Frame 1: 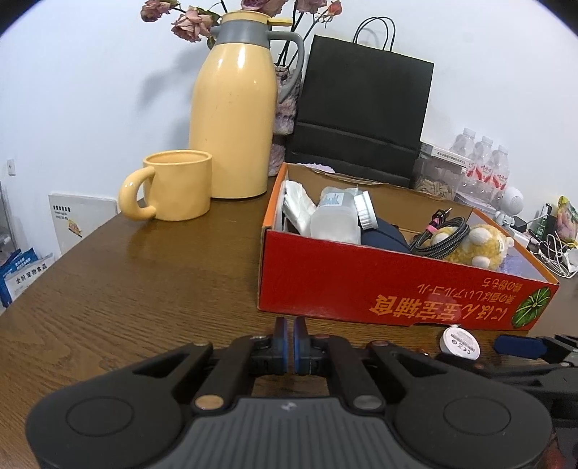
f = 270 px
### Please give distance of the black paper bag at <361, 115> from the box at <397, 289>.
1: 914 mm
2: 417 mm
2

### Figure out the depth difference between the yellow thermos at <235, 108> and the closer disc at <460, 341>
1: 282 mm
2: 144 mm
2

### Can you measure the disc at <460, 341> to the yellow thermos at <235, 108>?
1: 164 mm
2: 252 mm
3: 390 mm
3

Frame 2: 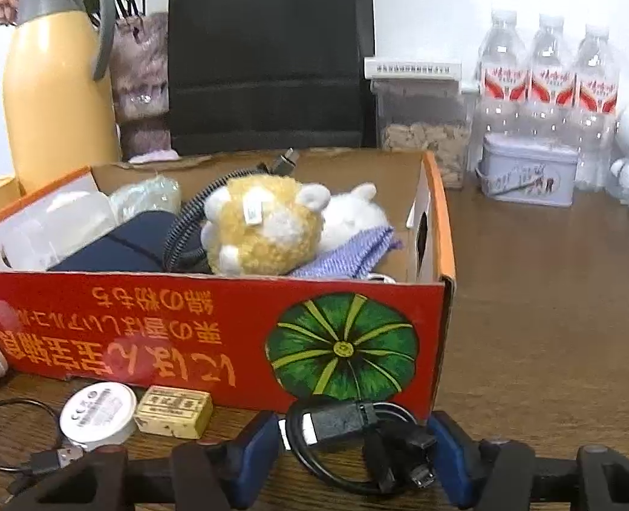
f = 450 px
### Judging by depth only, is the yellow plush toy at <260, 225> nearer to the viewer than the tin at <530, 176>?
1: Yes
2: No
1

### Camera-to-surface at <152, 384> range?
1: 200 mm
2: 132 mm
1

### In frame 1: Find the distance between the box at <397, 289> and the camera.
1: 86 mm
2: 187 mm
2

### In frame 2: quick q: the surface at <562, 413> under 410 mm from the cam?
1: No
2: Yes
2

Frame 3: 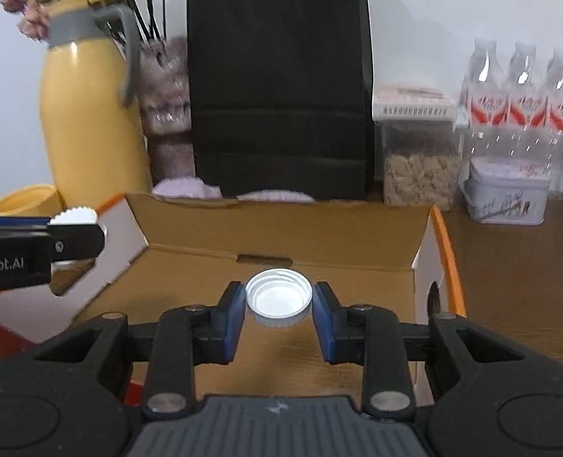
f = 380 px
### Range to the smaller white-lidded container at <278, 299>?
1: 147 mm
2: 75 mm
1

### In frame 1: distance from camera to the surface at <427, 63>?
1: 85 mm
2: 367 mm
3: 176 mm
2

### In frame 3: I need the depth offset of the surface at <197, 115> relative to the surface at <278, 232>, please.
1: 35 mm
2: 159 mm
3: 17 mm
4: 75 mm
2

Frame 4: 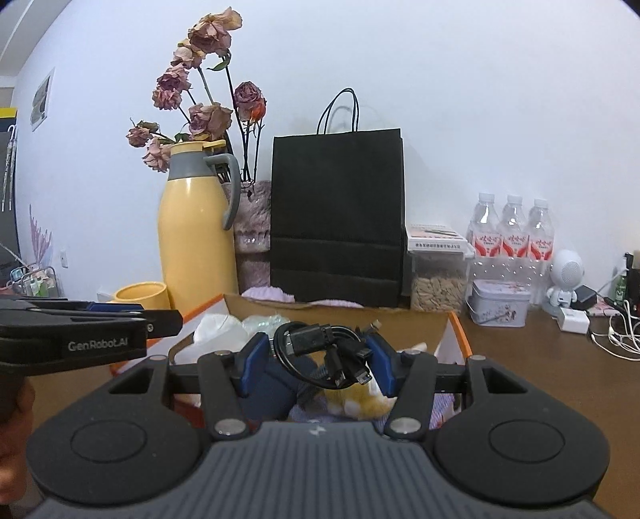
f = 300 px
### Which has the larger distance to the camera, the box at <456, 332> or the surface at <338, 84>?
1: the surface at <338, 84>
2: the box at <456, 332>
1

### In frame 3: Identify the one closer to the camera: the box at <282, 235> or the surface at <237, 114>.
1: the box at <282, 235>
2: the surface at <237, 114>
1

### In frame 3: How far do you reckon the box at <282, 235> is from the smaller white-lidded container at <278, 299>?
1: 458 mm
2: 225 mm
2

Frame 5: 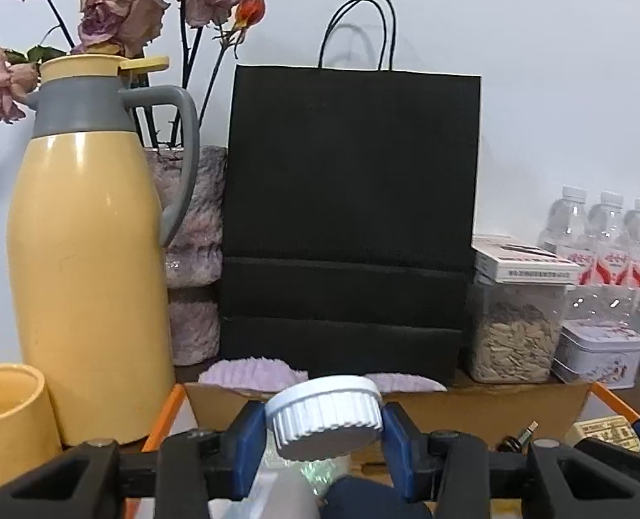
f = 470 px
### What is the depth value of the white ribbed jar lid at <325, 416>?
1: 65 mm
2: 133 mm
2

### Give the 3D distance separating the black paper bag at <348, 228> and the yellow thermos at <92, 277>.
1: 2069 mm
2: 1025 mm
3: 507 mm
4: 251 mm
4

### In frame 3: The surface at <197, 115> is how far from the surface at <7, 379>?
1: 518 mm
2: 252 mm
1

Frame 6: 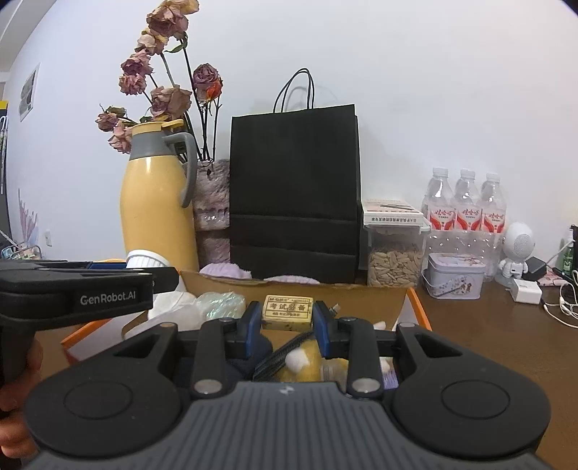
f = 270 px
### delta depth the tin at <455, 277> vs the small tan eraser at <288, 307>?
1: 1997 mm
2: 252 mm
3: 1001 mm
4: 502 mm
2

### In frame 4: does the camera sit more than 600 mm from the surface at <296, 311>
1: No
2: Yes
1

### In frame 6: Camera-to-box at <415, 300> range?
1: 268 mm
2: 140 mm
1

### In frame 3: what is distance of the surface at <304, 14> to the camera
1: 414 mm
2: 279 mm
1

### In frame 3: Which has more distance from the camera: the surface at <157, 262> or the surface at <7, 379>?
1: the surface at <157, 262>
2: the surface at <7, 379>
1

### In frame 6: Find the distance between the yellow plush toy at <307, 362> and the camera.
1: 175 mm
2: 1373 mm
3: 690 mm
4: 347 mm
1

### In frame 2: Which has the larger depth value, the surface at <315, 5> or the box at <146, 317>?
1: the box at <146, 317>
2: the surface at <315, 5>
2

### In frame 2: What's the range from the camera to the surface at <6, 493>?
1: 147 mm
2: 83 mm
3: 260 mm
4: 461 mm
1

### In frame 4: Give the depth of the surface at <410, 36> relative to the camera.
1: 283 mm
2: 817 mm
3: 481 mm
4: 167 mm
3

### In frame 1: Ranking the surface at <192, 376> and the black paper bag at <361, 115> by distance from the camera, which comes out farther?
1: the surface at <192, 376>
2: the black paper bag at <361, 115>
2

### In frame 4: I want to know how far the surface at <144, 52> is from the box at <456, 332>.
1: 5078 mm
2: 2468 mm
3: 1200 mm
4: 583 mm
3

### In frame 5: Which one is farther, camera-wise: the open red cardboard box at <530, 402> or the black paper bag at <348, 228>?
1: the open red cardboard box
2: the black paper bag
2

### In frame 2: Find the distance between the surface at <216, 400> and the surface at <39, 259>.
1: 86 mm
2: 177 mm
2

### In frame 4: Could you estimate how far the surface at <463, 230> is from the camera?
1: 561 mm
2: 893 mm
1

